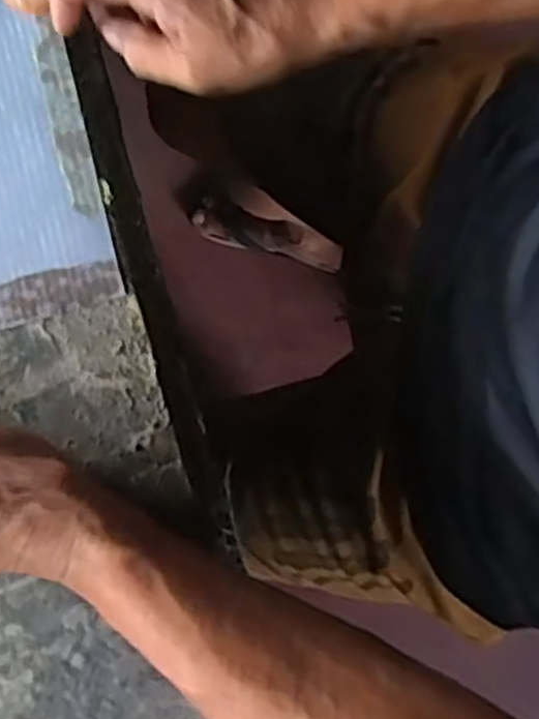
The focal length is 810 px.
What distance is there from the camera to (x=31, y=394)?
0.396 meters

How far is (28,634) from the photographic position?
39.9cm

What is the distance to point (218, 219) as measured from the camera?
1.126 meters

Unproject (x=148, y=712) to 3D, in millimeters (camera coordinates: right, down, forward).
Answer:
(-57, 151, 402)

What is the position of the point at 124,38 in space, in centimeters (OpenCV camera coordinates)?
(-7.4, -16.4, 38.6)

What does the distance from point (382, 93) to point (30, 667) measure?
1.370 feet

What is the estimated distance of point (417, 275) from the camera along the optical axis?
0.539 m

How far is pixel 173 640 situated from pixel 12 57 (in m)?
0.284

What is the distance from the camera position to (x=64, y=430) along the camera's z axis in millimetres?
398

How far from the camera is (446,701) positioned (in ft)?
1.178

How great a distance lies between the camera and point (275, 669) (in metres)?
0.346

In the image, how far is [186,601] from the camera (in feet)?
1.146

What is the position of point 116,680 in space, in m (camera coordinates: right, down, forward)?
(-0.072, 0.140, 0.404)

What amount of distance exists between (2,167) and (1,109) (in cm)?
3.1

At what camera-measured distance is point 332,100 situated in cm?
58.8
